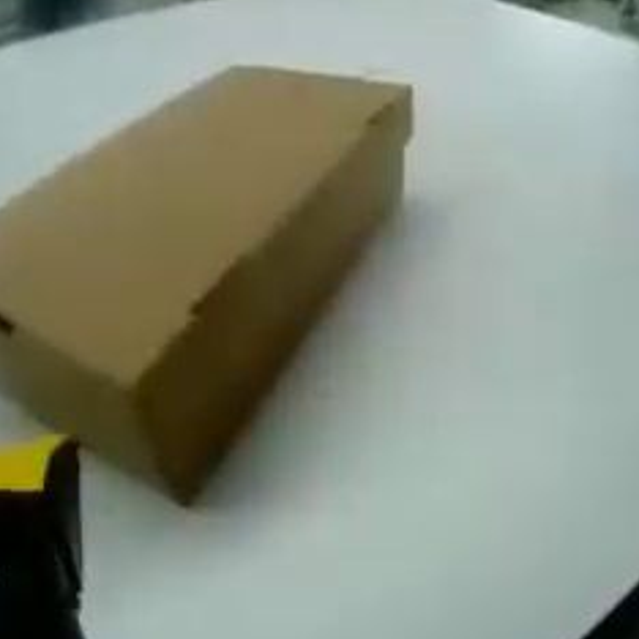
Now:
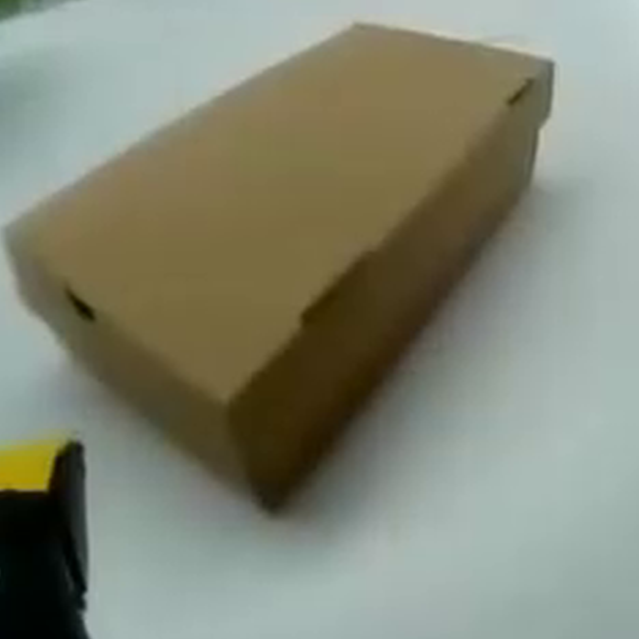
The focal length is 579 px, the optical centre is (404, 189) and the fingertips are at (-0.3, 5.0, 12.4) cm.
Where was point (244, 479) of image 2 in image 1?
[157, 475]
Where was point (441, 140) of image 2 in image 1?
[310, 159]
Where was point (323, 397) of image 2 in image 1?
[220, 398]
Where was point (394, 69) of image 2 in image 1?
[267, 103]
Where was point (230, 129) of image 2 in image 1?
[123, 162]
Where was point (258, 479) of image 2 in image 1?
[169, 475]
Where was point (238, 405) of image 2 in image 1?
[144, 391]
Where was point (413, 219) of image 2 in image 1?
[288, 226]
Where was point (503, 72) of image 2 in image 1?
[365, 99]
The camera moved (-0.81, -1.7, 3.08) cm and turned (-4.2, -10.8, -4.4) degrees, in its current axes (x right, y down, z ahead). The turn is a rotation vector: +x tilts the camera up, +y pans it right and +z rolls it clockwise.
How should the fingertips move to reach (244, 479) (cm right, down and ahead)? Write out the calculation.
Match in image 1: (157, 475)
Lens distortion: significant, but it mostly cancels in the depth
Without the rotation = (157, 475) rotated by (4.2, 10.8, 4.4) degrees = (266, 395)
Shift in y = 395 − 479 = -84 px
Pixels from centre = 395 − 189 = 206 px
Depth = (focal length × move down − pixels from centre × move ahead) ÷ shift = (579 × (-1.7) − 206 × 3.08) ÷ (-84) = (-984.3 − 634.48) ÷ (-84) = -1618.78 ÷ (-84) = 19.3 cm
Right of the camera ≈ -6.0 cm
Down from the camera ≈ 10.9 cm
From the fingertips = (right, down, depth) − fingertips = (-6.0, 10.9, 19.3) − (-0.3, 5.0, 12.4) = (-5.7, 5.9, 6.9) cm
Between the fingers? no
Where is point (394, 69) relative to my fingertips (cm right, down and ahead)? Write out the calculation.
Match in image 1: (267, 103)
Lens distortion: too large to triangulate
Depth ≈ 35.1 cm
Right of the camera = (x − centre x) × depth ÷ focal length = (394 − 404) × 35.1 ÷ 579 = -0.6 cm
Down from the camera = (y − centre y) × depth ÷ focal length = (69 − 189) × 35.1 ÷ 579 = -7.3 cm
From the fingertips = (right, down, depth) − fingertips = (-0.6, -7.3, 35.1) − (-0.3, 5.0, 12.4) = (-0.3, -12.3, 22.7) cm
Between the fingers? no
